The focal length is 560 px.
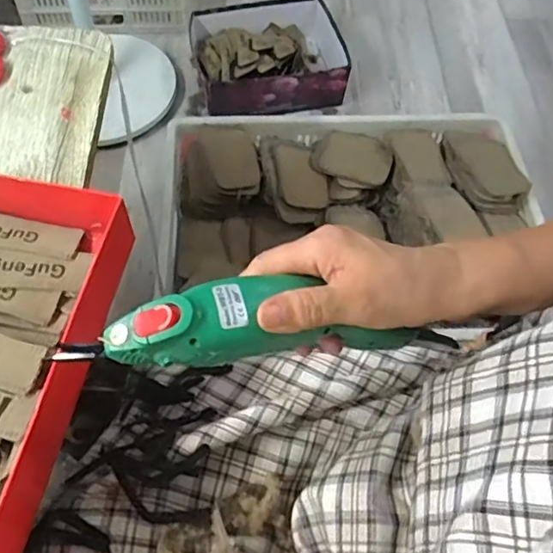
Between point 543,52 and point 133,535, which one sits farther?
point 543,52

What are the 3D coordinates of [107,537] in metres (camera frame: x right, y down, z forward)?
(-0.114, 0.171, 0.394)

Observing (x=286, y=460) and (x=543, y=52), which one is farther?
(x=543, y=52)

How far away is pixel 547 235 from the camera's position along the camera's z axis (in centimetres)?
36.4

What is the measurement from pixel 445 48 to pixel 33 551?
1.356 m

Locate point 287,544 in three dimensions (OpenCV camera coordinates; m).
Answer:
(0.006, 0.188, 0.434)

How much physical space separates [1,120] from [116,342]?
0.359 meters

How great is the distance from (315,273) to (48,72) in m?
0.414

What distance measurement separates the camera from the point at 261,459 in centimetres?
46.0

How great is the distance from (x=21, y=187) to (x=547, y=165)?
123.1 cm

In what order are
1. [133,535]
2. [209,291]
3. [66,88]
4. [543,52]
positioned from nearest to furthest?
[209,291]
[133,535]
[66,88]
[543,52]

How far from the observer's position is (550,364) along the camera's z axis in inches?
11.06

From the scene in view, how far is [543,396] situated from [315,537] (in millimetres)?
223

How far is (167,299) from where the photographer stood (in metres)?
0.300

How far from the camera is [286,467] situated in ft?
1.505

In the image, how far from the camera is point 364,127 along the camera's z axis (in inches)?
39.54

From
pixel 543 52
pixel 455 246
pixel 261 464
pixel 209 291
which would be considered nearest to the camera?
pixel 209 291

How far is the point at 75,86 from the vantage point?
22.19 inches

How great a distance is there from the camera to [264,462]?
45.9 cm

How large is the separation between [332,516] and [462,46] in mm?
1284

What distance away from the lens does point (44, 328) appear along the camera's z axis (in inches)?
16.78

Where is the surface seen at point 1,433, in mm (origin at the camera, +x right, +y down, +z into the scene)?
(-173, 96, 358)

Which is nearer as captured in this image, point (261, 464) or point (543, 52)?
point (261, 464)
